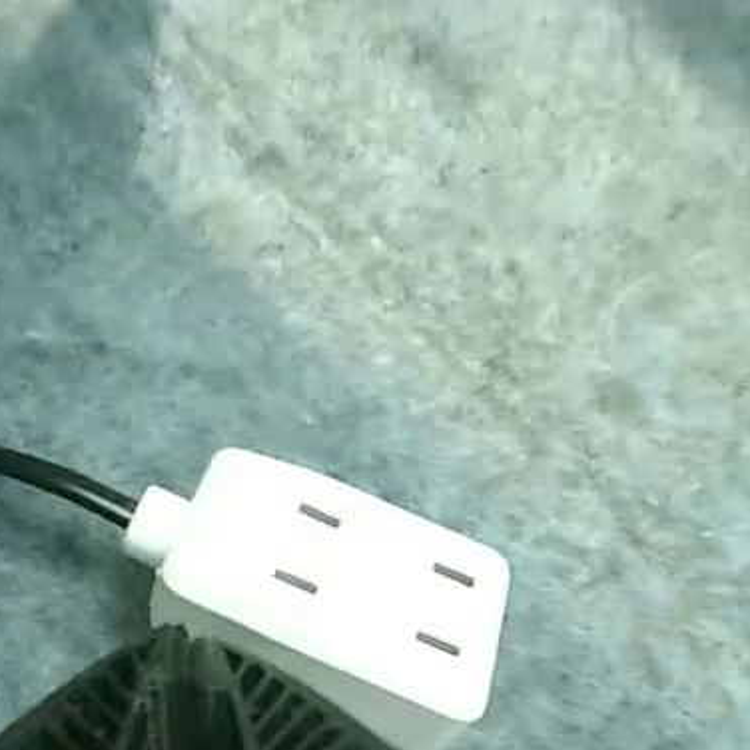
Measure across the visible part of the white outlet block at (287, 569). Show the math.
True size ≈ 5.7 cm
Edge pixels: (144, 498), (492, 672)
Size in the image = √((492 − 144)² + (672 − 498)²) = 389 px
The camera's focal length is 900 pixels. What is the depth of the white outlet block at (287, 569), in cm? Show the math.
Depth = focal length × true size / size in the image = 900 × 5.7 / 389 = 13.2 cm
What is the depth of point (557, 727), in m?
0.15
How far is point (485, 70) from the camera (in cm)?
15.3
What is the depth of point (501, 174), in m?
0.15
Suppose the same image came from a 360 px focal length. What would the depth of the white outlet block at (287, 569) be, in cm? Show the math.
Depth = focal length × true size / size in the image = 360 × 5.7 / 389 = 5.3 cm
